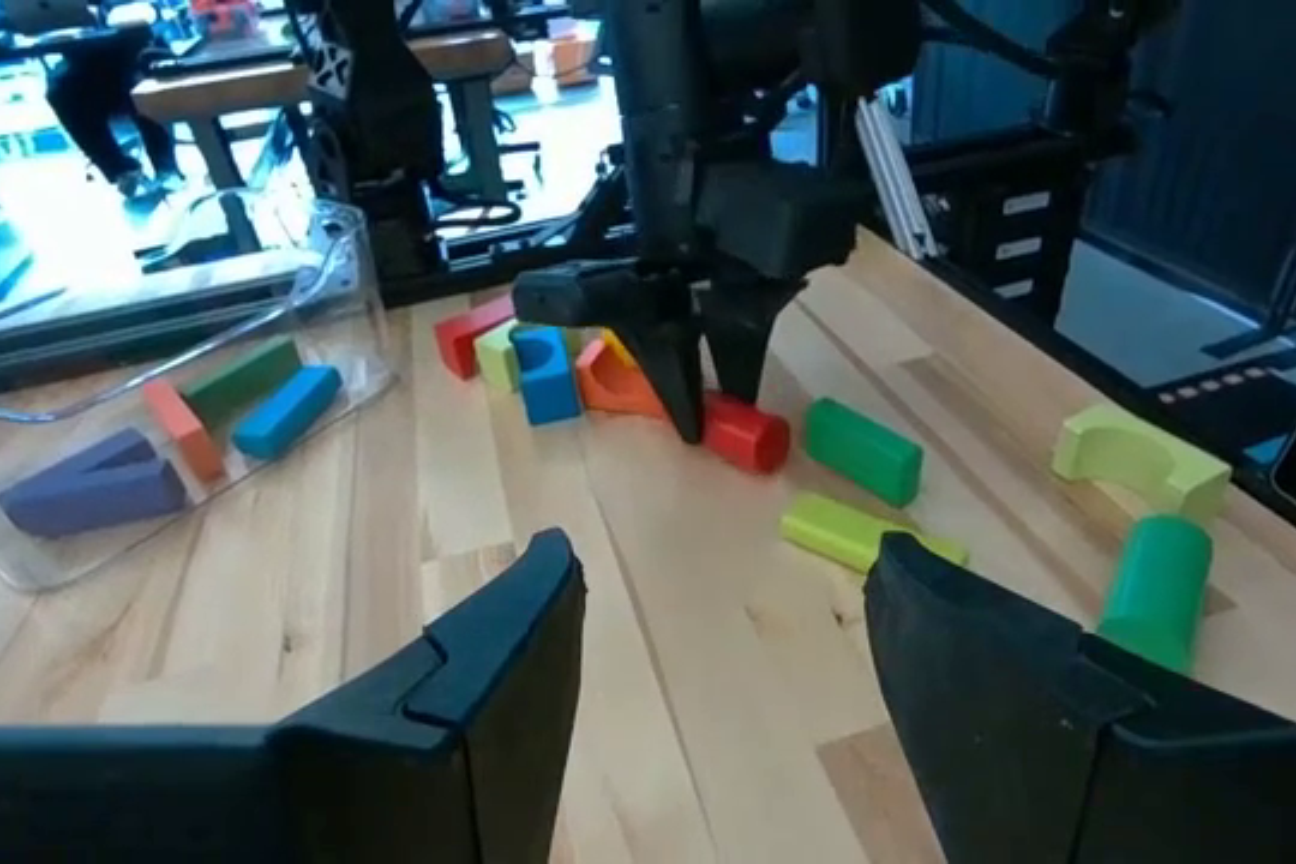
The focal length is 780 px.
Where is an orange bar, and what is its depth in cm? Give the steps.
Position in the image: (176, 418)
Endpoints: (150, 381), (218, 477)
Size in pixels = √((218 − 150)² + (477 − 381)²) = 118 px
Real size ≈ 6.7 cm
Distance from the camera = focal length × real size / size in pixels = 780 × 6.7 / 118 = 44.3 cm
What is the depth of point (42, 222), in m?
3.63
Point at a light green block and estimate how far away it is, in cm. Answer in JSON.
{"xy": [1114, 447], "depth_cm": 34.6}
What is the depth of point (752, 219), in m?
0.32
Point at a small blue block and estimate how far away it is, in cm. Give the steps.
Position in the image: (289, 411)
Endpoints: (247, 452), (330, 368)
Size in pixels = √((330 − 247)² + (452 − 368)²) = 118 px
Real size ≈ 7.3 cm
Distance from the camera = focal length × real size / size in pixels = 780 × 7.3 / 118 = 48.3 cm
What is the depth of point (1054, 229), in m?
0.70
